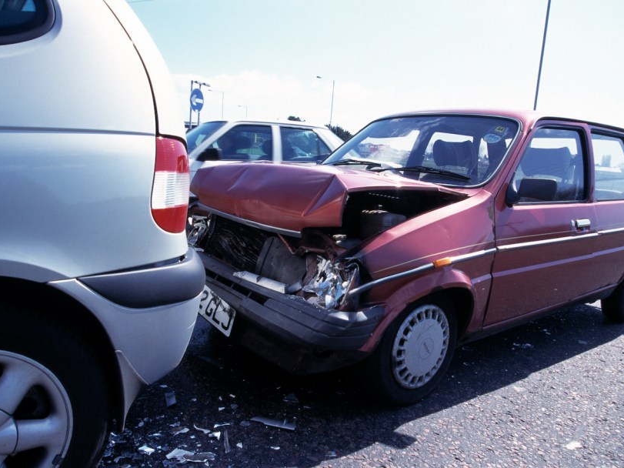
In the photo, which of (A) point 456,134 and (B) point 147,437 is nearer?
(B) point 147,437

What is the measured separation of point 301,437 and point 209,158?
5072mm

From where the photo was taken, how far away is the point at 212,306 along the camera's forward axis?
3.02 meters

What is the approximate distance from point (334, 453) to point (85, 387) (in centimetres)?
122

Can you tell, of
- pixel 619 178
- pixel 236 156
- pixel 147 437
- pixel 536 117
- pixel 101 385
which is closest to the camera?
pixel 101 385

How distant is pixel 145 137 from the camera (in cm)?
179

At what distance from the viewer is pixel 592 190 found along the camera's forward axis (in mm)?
3951

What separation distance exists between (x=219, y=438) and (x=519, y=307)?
218 cm

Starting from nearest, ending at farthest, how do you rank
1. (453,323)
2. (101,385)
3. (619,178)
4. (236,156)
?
1. (101,385)
2. (453,323)
3. (619,178)
4. (236,156)

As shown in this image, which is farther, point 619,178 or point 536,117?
point 619,178

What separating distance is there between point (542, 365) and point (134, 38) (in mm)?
3468

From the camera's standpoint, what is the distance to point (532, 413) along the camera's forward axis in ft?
9.65

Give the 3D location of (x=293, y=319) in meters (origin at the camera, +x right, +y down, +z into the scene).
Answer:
(-0.09, 0.43, 2.49)

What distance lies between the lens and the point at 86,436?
179 centimetres

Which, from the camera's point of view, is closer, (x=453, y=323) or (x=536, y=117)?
(x=453, y=323)

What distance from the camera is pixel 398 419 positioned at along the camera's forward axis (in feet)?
9.06

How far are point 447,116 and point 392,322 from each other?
1904mm

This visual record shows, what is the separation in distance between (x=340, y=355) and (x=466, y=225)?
3.55 ft

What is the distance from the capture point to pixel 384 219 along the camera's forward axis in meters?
2.83

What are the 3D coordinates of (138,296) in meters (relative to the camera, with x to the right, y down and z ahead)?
(-0.62, 0.22, 1.78)

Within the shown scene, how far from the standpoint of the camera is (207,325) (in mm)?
3893

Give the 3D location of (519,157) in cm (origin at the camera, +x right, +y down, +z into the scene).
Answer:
(140, -52, 331)

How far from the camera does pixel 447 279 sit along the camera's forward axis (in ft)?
9.08
